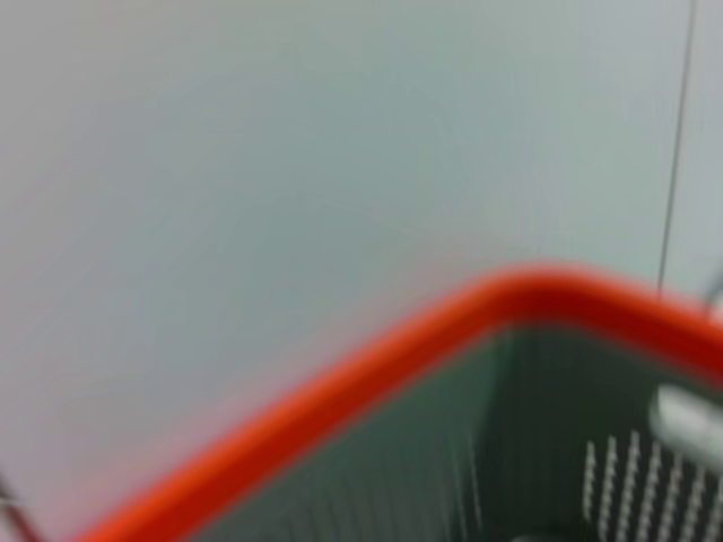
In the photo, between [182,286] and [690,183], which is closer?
[182,286]

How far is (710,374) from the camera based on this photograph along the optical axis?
27.6 cm

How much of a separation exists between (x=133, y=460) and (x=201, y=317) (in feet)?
0.176

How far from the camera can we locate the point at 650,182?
1.353ft

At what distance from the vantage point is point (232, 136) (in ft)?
0.699

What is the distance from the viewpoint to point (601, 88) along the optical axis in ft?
1.133

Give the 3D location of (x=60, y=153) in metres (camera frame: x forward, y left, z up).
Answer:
(0.181, 0.077, 0.032)

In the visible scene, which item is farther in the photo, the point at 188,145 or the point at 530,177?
the point at 530,177

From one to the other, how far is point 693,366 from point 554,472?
112mm

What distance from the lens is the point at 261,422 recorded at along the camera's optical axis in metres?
0.261

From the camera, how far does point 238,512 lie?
265mm

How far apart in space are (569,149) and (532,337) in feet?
0.321

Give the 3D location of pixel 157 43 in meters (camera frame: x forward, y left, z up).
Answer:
(0.187, 0.053, 0.063)

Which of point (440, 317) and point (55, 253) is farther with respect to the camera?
point (440, 317)

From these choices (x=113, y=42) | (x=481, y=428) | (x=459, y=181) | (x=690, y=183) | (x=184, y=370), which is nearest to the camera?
(x=113, y=42)

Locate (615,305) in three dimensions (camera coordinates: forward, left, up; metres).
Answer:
(0.291, -0.109, -0.012)

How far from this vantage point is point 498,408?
338 millimetres

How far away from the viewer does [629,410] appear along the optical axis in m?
0.316

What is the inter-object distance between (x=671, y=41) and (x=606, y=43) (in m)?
0.070

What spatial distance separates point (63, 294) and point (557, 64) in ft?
0.762

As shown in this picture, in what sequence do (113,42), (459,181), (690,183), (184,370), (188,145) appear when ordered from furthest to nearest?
(690,183)
(459,181)
(184,370)
(188,145)
(113,42)

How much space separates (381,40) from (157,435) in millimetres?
156

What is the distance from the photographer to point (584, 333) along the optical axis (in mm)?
308
